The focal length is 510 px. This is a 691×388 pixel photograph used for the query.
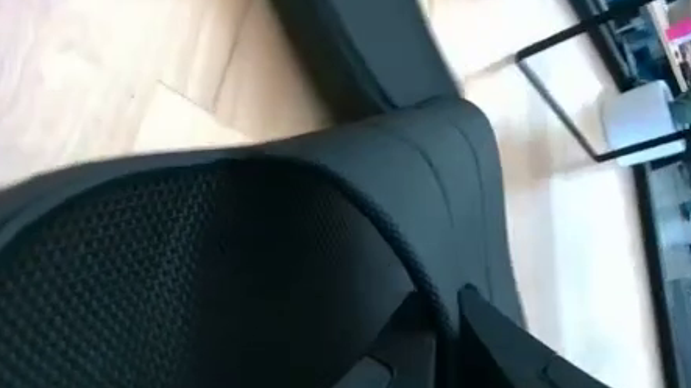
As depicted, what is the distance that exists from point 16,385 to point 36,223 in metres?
0.031

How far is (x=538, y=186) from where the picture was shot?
0.430 meters

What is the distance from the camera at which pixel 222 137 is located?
0.646 ft

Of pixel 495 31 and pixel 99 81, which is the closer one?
pixel 99 81

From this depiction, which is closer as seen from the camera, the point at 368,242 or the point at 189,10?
the point at 368,242

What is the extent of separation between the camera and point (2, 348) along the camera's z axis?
97mm

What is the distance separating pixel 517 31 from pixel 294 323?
46.6 centimetres

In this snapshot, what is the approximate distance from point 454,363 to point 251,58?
0.170 metres

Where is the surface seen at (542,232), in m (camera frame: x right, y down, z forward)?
(0.164, 0.032, 0.404)

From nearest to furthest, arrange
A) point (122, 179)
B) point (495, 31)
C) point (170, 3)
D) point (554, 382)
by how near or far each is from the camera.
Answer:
point (554, 382) < point (122, 179) < point (170, 3) < point (495, 31)

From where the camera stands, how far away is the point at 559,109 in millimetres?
524

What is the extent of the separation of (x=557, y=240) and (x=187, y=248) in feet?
1.245

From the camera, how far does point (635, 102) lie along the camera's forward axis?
614 millimetres

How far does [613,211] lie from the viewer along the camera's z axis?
595mm

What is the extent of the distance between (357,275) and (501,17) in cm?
42.4

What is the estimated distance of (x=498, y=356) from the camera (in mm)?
70

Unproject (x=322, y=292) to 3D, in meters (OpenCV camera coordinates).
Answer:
(-0.006, 0.027, 0.137)

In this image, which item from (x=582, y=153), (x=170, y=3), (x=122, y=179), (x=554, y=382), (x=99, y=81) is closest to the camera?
(x=554, y=382)

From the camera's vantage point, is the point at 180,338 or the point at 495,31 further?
the point at 495,31

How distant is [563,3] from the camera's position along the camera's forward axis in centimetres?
69.7

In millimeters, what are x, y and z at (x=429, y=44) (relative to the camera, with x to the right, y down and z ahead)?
(47, -82, 279)

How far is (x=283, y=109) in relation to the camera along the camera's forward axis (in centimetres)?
22.5

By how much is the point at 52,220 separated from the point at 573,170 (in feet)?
1.675
